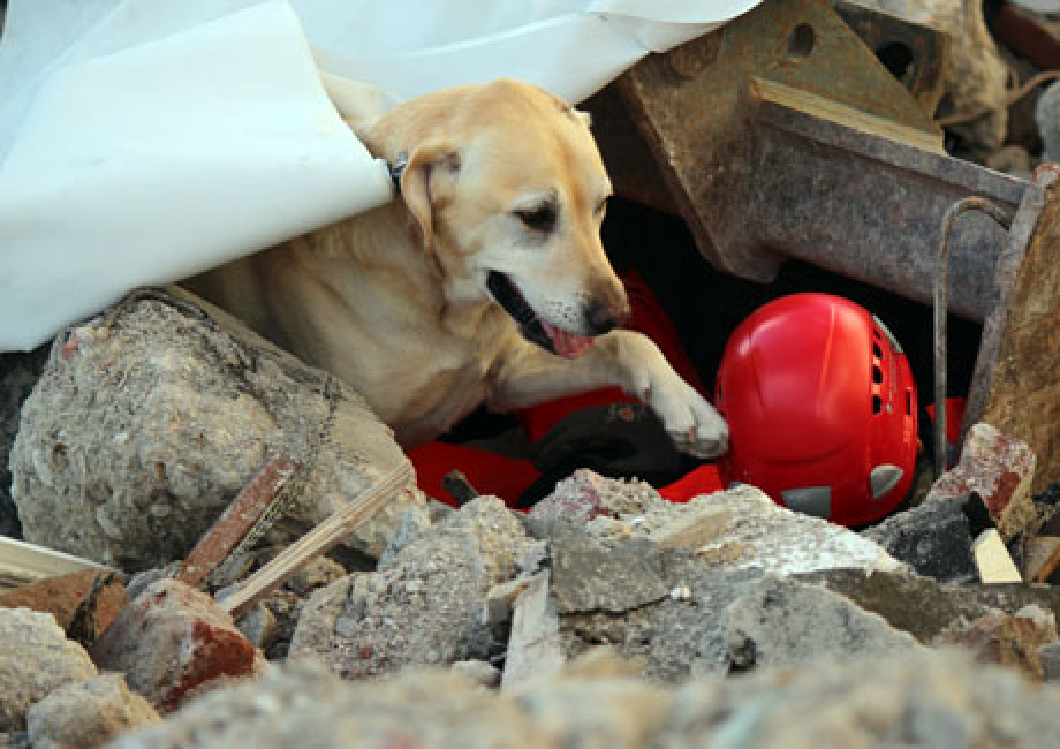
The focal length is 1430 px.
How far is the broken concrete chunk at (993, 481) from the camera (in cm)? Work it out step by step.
Opposite edges: (938, 477), (1033, 519)
Real size ~ 20.9 cm
Size in the image = sqrt((1033 - 938)**2 + (519 - 477)**2) = 104 px
Distance = focal length * real size / size in the image = 1430 * 20.9 / 104 = 287.4 cm
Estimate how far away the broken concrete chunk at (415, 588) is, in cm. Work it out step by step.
Opposite edges: (290, 657), (522, 521)
Real size ~ 41.6 cm
Size in the image = sqrt((522 - 290)**2 + (657 - 521)**2) = 269 px
Distance = focal length * real size / size in the image = 1430 * 41.6 / 269 = 221.1 cm
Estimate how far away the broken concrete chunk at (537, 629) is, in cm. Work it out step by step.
Opposite edges: (544, 569), (526, 682)
Real size ~ 15.2 cm
Size in the image = sqrt((544 - 526)**2 + (682 - 569)**2) = 114 px
Distance = focal length * real size / size in the image = 1430 * 15.2 / 114 = 190.7 cm
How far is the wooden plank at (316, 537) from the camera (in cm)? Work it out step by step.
Opposite edges: (224, 610), (413, 470)
Real size ~ 40.1 cm
Size in the image = sqrt((413 - 224)**2 + (610 - 470)**2) = 235 px
Distance = focal length * real size / size in the image = 1430 * 40.1 / 235 = 244.0 cm
